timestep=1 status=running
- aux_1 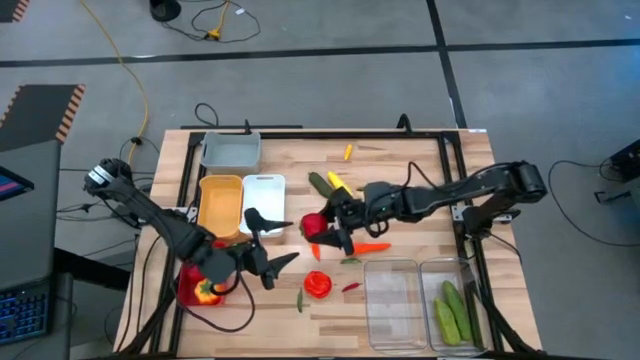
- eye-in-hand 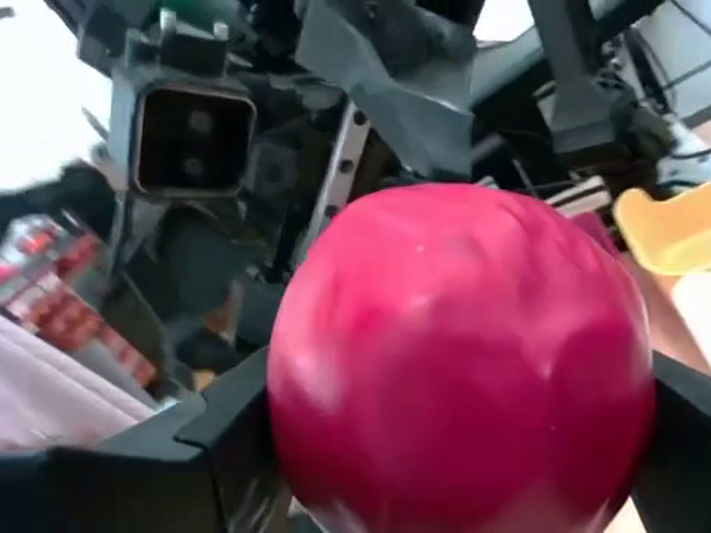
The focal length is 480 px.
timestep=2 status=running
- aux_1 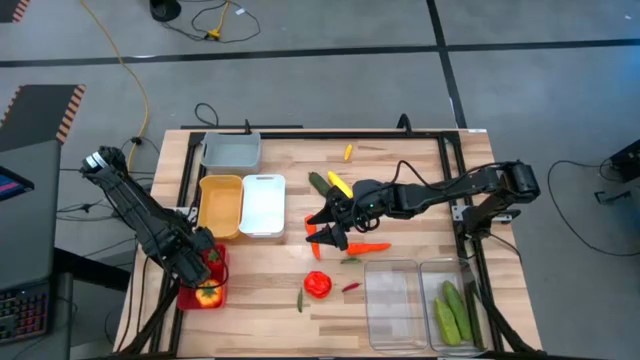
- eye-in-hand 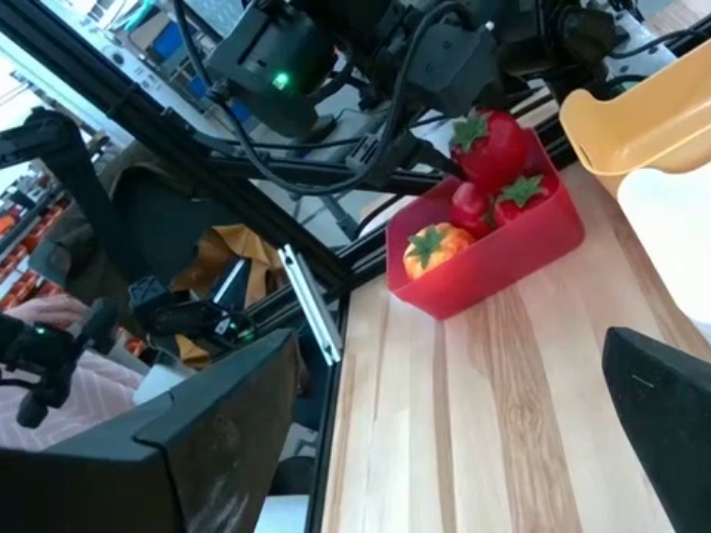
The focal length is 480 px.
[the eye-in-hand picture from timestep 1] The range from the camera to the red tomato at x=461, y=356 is 6.2 cm.
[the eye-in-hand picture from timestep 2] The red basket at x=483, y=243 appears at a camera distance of 41.0 cm.
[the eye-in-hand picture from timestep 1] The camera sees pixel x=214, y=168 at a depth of 20.5 cm.
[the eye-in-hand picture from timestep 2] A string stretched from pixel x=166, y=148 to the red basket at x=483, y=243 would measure 32.7 cm.
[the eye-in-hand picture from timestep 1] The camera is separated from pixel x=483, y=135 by 79.1 cm.
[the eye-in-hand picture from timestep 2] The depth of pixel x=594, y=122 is 42.2 cm.
